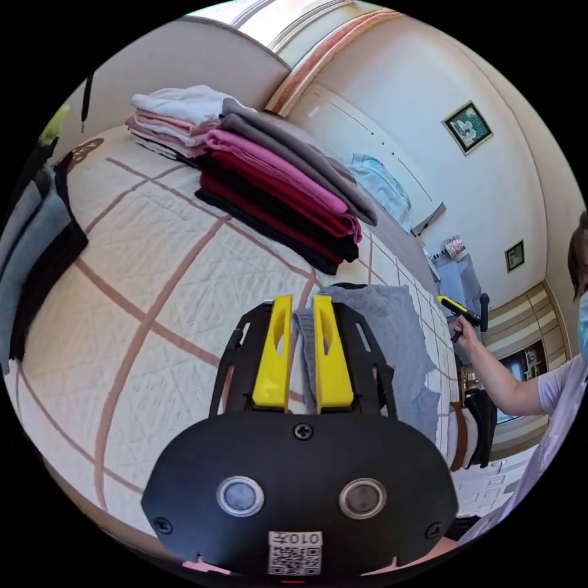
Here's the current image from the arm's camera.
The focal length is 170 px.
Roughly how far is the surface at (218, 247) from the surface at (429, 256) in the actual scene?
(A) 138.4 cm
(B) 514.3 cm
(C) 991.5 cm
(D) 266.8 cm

D

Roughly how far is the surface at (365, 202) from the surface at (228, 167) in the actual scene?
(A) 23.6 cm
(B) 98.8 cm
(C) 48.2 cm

A

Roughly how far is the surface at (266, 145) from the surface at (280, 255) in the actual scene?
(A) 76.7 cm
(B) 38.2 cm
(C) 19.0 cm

C

